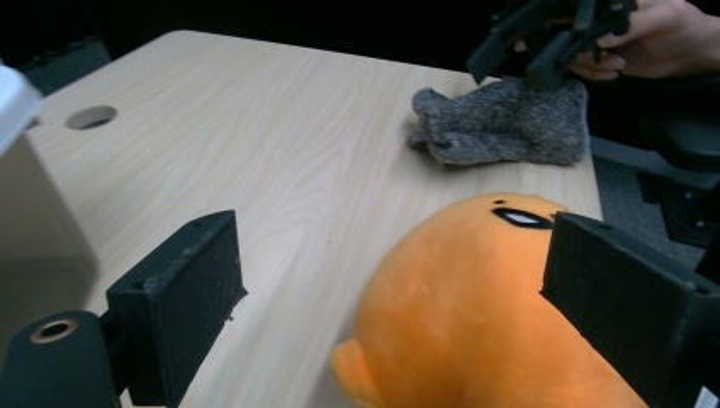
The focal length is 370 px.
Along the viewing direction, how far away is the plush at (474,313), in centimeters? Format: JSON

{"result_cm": 13.8}

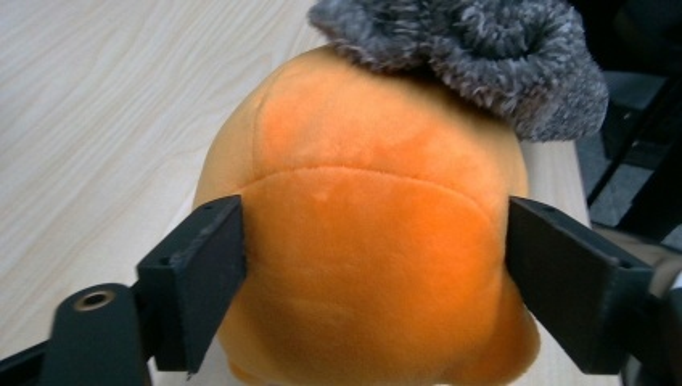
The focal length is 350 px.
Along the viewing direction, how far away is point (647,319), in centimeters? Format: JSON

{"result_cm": 6.0}

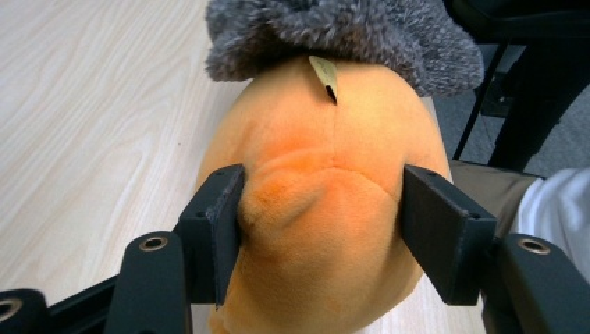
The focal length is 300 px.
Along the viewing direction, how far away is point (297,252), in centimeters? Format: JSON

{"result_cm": 8.4}

